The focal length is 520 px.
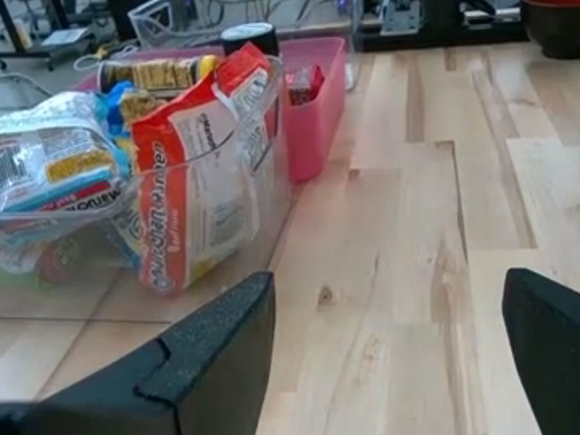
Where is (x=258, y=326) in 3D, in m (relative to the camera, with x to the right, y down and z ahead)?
(-0.005, 0.019, 0.092)

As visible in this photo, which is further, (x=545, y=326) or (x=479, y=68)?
(x=479, y=68)

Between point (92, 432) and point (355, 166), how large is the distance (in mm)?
398

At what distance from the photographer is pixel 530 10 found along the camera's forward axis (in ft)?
1.836

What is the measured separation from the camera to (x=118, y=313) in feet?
1.082

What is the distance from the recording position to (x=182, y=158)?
0.264 meters

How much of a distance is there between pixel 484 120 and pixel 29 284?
38.8 centimetres

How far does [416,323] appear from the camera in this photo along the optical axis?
279 millimetres

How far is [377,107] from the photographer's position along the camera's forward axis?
530mm

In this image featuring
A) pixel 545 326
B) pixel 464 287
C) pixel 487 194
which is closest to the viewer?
pixel 545 326

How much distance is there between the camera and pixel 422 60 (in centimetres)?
62.7

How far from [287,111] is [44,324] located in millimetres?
212

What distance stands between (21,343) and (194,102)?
17.9cm

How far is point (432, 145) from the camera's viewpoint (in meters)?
0.442

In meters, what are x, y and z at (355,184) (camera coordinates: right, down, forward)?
(0.053, -0.026, 0.411)

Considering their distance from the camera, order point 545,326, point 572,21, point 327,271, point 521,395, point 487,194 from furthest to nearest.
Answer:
point 572,21 > point 487,194 > point 327,271 > point 521,395 > point 545,326

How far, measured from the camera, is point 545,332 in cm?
8.5

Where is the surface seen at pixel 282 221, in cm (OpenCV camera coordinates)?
(-0.4, 0.3, 38.3)

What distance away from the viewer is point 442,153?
1.404ft

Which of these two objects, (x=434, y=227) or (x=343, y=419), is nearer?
(x=343, y=419)

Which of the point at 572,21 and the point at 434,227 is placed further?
the point at 572,21

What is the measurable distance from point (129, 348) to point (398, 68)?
46.0 cm

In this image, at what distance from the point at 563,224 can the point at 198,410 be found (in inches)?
12.62
